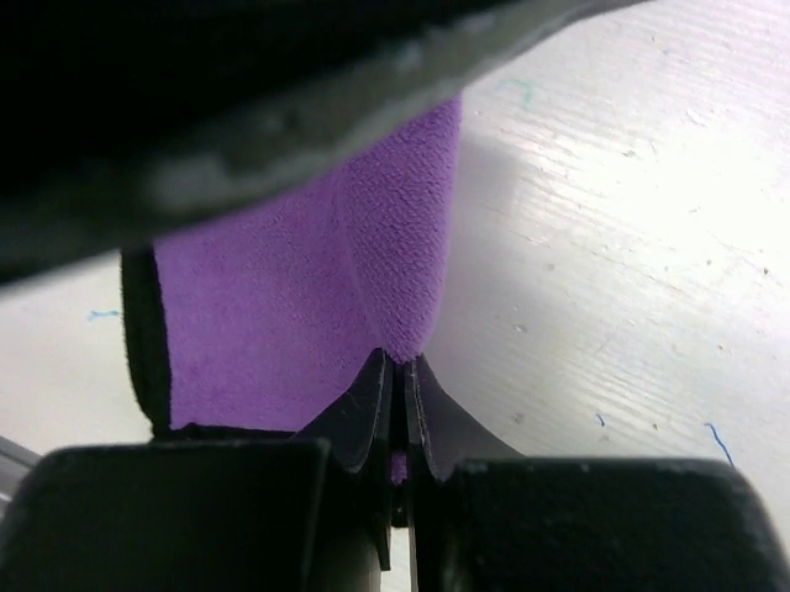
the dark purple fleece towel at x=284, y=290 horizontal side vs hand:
left
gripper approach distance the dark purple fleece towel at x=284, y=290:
40 mm
